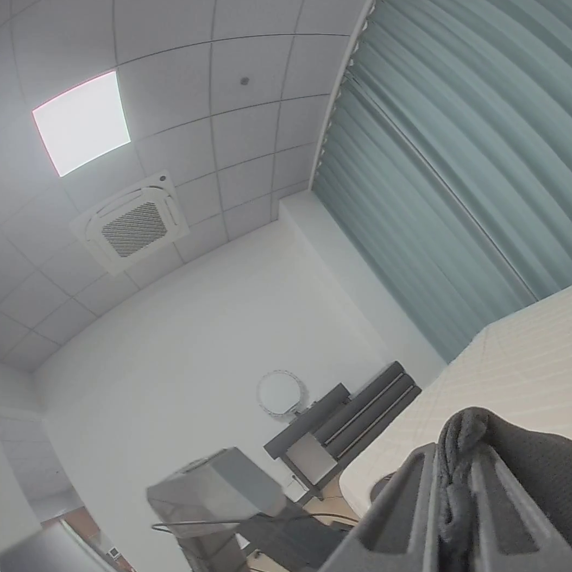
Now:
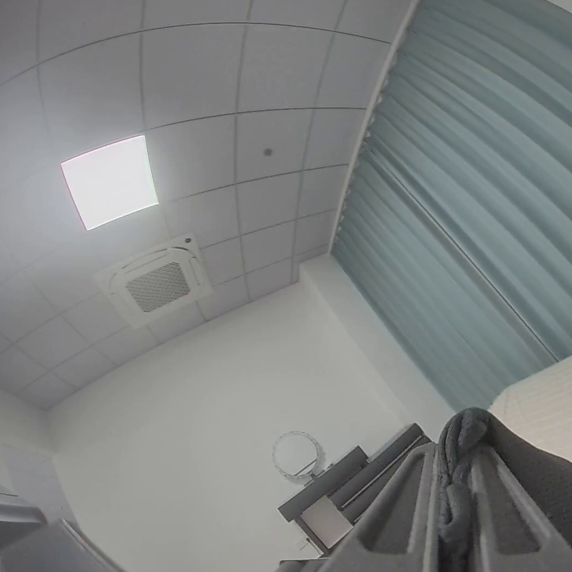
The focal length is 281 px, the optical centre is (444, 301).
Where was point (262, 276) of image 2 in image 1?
[240, 215]
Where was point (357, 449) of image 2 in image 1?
[340, 386]
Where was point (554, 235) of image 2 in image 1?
[542, 172]
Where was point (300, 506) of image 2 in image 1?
[285, 443]
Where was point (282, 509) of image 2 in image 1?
[268, 447]
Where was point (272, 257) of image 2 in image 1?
[251, 194]
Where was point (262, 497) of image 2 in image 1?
[248, 436]
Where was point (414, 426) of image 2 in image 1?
[396, 364]
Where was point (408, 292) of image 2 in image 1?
[391, 228]
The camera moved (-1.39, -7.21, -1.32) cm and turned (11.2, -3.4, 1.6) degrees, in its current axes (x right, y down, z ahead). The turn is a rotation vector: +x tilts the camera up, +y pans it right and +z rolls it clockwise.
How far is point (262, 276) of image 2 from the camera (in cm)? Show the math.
In image 1: (240, 215)
Lens distortion: too large to triangulate
Depth by eye ≈ 302.5 cm
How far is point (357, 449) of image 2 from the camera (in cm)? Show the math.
In image 1: (340, 386)
Lens distortion: too large to triangulate
Depth by eye ≈ 256.0 cm
